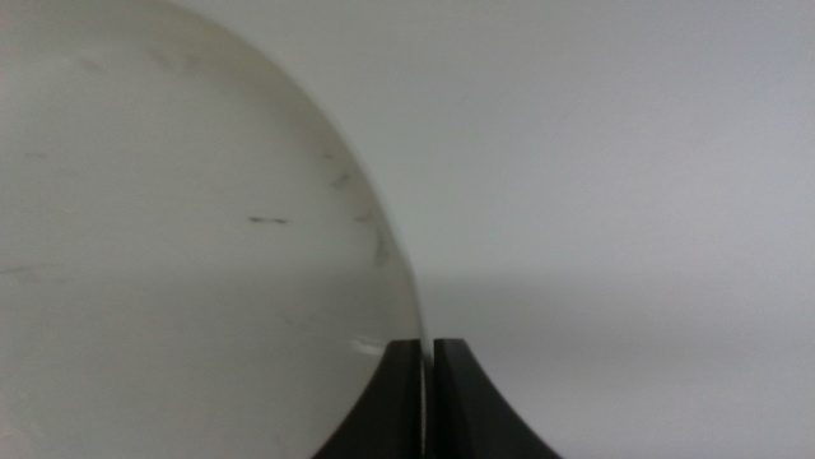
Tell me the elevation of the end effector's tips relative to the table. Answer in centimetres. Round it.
5cm.
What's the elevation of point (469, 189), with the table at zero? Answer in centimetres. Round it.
0cm.
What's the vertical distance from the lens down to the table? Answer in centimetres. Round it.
17cm.
